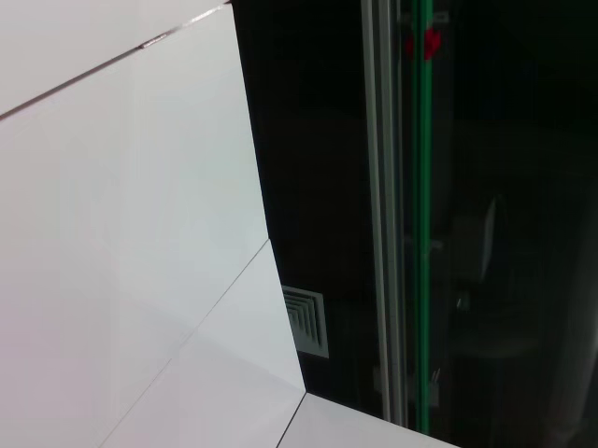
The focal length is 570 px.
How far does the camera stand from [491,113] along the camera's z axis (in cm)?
230.5

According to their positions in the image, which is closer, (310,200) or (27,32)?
(27,32)

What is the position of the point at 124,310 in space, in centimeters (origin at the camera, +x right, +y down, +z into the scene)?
(-19.3, 9.6, 65.7)

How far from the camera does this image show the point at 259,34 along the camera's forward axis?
2.30 m

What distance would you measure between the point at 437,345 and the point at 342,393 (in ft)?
2.03

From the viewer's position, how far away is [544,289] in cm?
260.4

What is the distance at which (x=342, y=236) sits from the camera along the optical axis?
2.63m

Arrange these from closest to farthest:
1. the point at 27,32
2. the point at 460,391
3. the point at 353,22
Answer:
the point at 27,32 < the point at 353,22 < the point at 460,391

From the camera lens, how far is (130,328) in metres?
0.67

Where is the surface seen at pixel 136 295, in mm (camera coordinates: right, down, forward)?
(-184, 81, 673)

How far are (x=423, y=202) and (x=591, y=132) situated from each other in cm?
69.4

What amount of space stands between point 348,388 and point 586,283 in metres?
1.35

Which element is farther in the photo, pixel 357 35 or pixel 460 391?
pixel 460 391

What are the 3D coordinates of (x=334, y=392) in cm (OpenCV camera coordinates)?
(23.8, 94.4, 324.3)

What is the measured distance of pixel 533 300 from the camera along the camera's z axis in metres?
2.65

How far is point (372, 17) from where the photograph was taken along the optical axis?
6.894ft

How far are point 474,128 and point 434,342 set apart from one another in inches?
46.89

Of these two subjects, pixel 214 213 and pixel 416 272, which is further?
pixel 416 272

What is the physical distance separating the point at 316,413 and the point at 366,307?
1670mm

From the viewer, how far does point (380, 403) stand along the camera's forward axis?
313.5 cm

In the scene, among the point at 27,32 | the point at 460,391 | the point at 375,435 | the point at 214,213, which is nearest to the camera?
the point at 27,32

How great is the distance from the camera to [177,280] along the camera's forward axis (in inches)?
29.31

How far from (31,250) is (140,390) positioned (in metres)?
0.25
